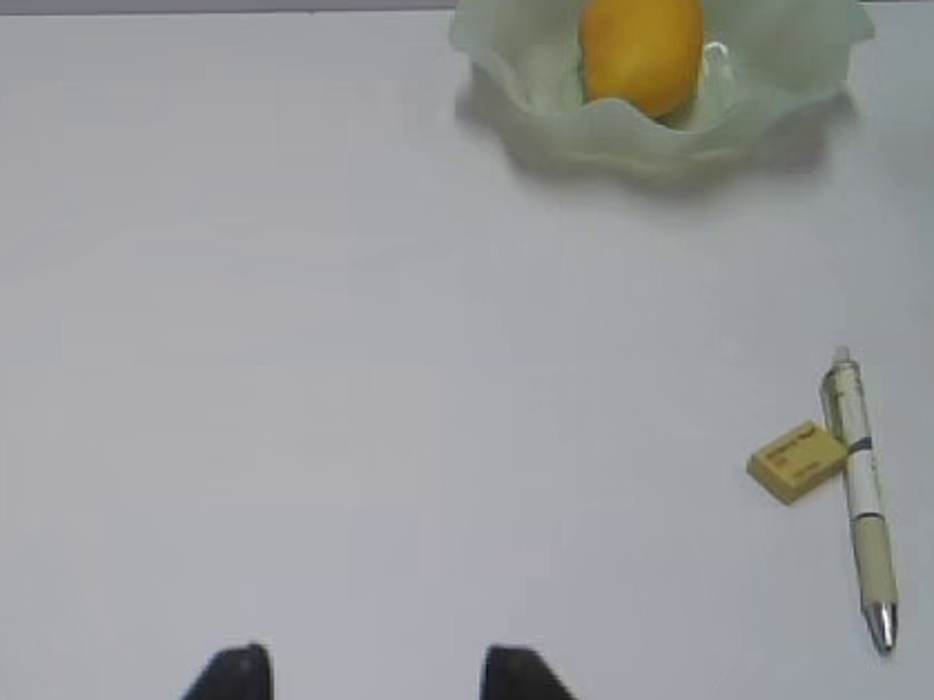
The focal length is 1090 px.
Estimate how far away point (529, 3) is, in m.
0.623
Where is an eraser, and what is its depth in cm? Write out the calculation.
Location: (805, 455)
Edges: (762, 484), (833, 437)
Size in the image = √((833 − 762)² + (484 − 437)²) = 85 px
Real size ≈ 3.4 cm
Depth = focal length × real size / size in the image = 1090 × 3.4 / 85 = 43.6 cm
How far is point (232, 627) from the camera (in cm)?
39.8
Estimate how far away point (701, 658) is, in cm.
38.4
